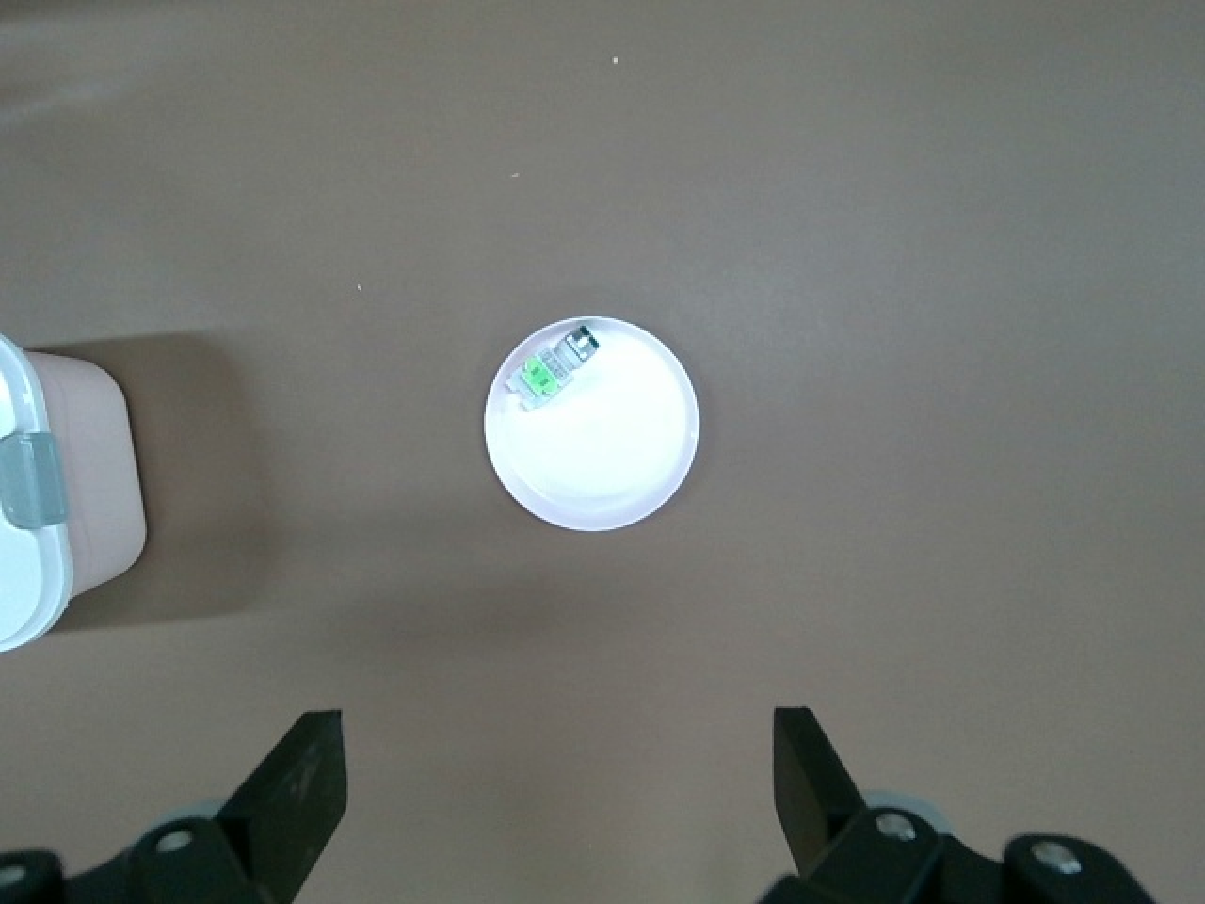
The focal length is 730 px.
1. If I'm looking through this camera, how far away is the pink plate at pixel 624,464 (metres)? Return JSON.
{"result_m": 0.644}
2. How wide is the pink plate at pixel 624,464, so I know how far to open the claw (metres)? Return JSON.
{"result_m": 0.187}
